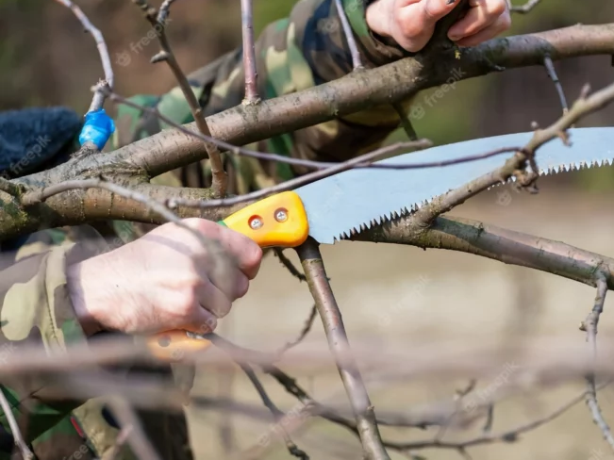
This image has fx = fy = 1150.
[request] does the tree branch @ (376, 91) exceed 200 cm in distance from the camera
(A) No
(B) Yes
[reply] (A) No
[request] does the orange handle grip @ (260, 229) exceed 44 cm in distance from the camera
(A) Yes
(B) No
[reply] (A) Yes
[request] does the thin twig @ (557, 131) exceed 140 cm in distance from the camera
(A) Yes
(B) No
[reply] (B) No
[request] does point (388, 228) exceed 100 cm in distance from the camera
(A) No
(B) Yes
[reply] (A) No
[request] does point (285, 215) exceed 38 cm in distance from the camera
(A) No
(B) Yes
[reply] (B) Yes
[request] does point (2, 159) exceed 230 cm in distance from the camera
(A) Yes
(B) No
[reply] (B) No
